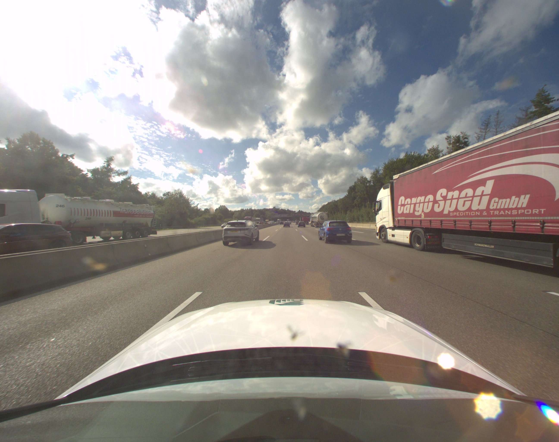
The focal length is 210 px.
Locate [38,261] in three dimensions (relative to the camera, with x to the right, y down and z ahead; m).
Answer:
(-6.26, 1.06, 5.34)

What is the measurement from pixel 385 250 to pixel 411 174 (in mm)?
4020

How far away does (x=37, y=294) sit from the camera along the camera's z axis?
15.3 feet

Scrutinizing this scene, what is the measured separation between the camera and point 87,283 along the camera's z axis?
550 centimetres

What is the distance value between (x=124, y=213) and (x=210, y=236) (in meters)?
10.7

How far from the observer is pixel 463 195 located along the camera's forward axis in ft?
24.6

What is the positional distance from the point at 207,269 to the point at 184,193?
63.4 meters

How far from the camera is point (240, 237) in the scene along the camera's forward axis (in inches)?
460

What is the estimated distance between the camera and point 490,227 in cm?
655

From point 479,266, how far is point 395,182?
6978 millimetres

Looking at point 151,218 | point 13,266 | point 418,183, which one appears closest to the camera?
point 13,266

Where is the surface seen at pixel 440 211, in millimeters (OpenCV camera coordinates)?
(6490, -350, 8614)

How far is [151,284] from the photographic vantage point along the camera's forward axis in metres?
5.27

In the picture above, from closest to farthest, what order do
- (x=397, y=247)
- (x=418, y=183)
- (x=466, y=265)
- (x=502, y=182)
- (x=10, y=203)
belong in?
(x=502, y=182)
(x=466, y=265)
(x=418, y=183)
(x=397, y=247)
(x=10, y=203)

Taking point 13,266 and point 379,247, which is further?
point 379,247

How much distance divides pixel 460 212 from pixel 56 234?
62.5 ft

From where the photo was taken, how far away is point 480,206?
6852mm

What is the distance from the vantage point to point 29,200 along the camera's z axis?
13.2 meters

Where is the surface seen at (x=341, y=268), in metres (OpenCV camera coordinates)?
(1.83, 1.52, 6.63)

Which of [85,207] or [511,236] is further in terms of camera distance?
[85,207]

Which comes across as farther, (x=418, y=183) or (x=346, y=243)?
(x=346, y=243)

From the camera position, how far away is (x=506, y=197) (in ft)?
19.9

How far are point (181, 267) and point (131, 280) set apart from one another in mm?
1607
